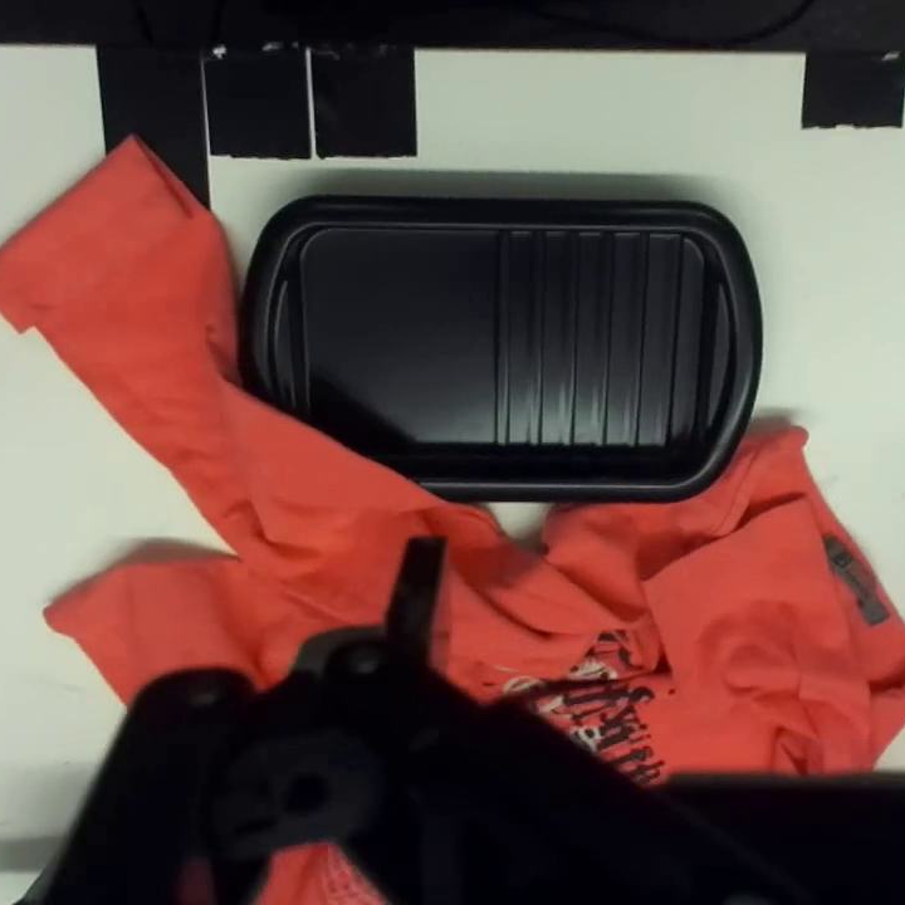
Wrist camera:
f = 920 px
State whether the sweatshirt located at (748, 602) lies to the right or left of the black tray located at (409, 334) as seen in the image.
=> Right.
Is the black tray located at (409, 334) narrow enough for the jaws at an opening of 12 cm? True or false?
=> False.
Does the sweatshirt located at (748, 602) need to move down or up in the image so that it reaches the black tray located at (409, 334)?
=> Up.
